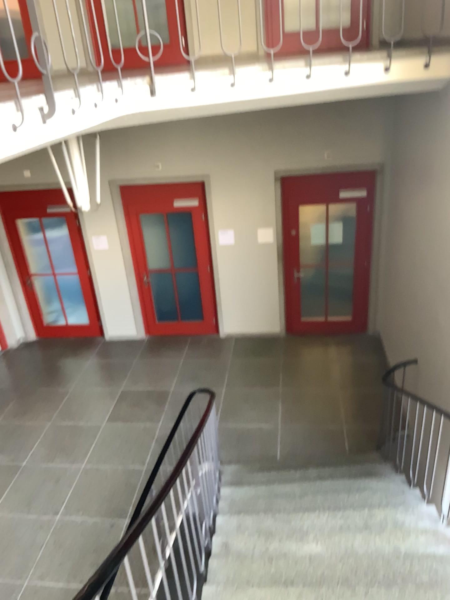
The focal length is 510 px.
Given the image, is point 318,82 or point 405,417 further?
point 405,417

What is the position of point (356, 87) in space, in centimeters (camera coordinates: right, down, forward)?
(97, -158, 377)

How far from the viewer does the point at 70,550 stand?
4.38 meters

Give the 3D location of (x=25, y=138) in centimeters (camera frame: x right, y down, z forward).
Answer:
(-95, -76, 241)

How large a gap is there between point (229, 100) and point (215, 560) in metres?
3.09

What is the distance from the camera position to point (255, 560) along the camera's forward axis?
3.13 meters

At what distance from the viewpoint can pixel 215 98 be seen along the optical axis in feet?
11.8

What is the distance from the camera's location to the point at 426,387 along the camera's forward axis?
408 cm

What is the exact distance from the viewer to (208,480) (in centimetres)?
325

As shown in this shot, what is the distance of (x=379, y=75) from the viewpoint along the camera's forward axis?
12.3ft

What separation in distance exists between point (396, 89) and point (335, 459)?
11.1 feet

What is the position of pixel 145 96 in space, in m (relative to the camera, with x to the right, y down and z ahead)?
(-0.54, -1.34, 3.36)

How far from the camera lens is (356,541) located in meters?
3.35

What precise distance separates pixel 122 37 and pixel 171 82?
44 centimetres

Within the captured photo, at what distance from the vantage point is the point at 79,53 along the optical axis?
2.74 metres

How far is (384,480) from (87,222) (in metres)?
3.65

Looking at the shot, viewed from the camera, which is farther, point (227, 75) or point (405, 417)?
point (405, 417)

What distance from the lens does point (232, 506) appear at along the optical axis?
13.3 ft

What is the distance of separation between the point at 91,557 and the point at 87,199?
310cm

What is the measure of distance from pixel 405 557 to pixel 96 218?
3841 millimetres
